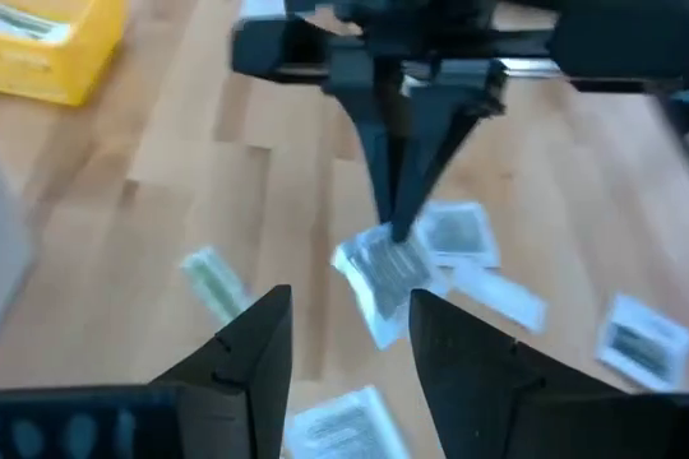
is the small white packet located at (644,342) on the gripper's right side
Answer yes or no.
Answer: yes
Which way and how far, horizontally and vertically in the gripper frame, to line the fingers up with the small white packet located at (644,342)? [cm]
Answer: The gripper should go 19.1 cm right and 9.4 cm down.
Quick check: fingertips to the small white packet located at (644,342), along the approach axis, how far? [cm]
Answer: Close to 11.9 cm.
